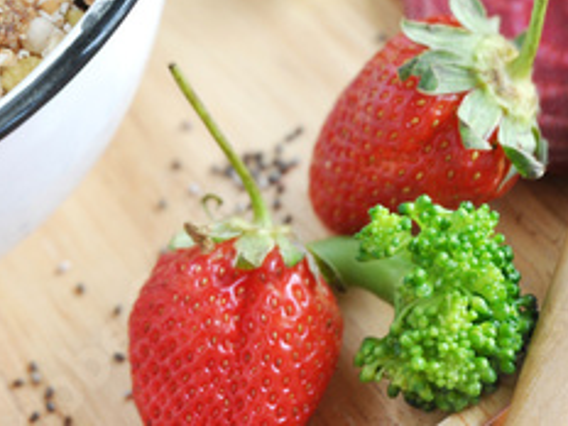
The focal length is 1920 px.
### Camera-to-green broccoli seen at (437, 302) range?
253mm.

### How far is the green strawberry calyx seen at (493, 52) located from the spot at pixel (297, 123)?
45mm.

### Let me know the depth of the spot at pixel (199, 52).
312mm.

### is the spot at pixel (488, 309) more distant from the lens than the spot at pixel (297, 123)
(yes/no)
No.

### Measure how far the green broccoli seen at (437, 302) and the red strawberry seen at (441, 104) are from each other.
28mm.

